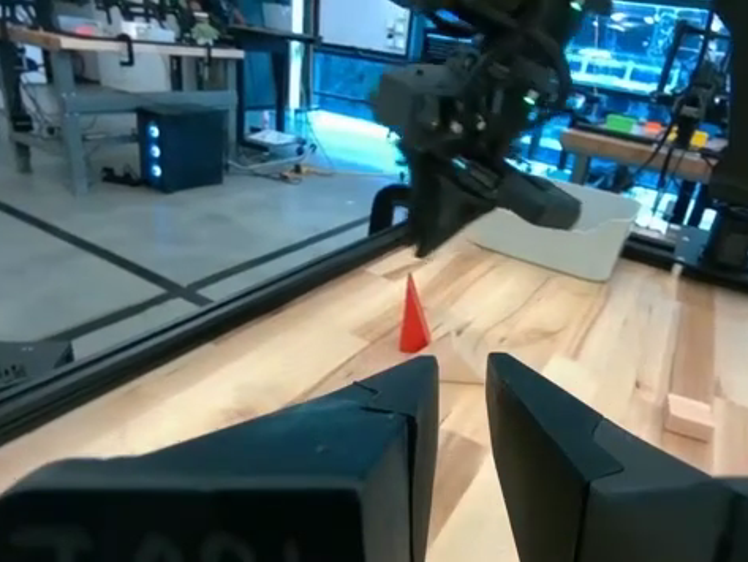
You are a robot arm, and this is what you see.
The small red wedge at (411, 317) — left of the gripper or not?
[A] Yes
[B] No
A
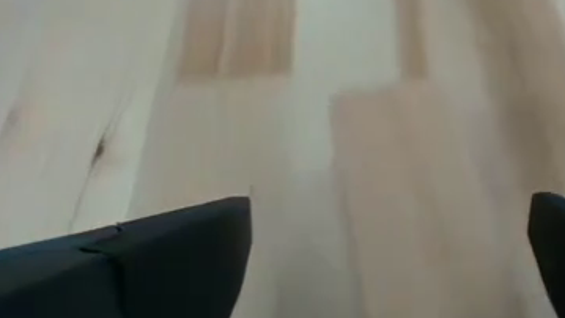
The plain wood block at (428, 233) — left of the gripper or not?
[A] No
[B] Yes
A
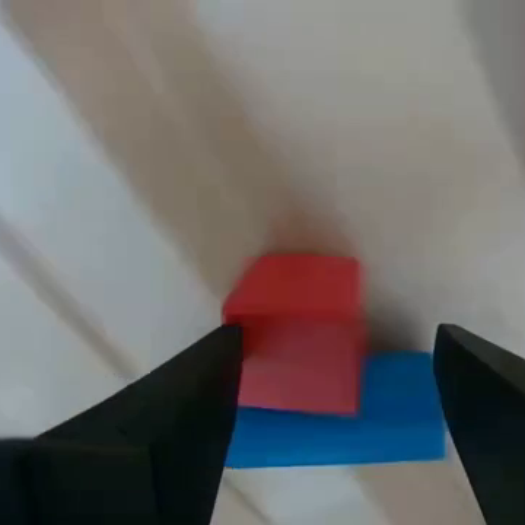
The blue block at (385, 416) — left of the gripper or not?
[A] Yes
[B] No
B
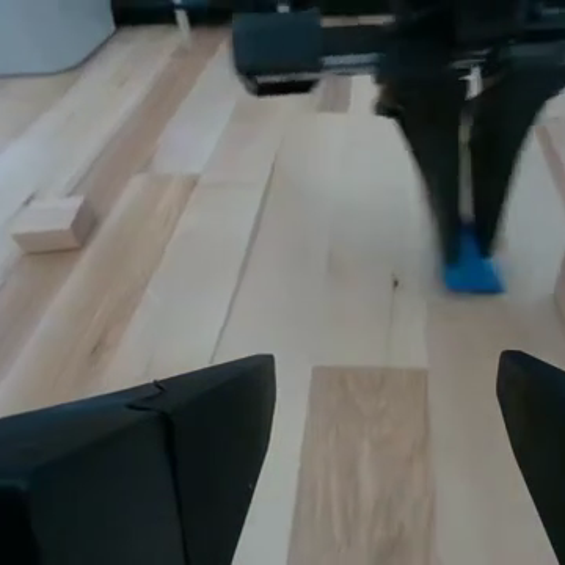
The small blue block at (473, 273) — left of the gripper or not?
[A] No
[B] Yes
A
